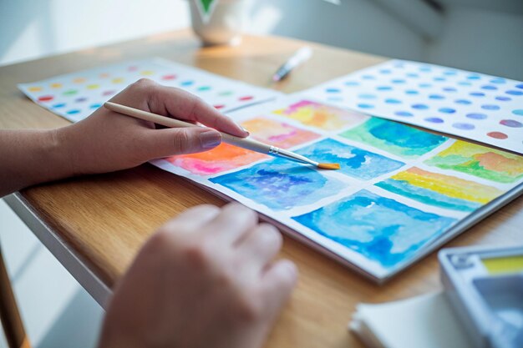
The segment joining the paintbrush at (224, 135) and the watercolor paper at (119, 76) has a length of 28 cm.
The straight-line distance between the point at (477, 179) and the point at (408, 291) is 13 cm.
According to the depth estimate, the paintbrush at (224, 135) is 60 cm from the camera.
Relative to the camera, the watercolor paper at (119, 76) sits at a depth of 84 cm.
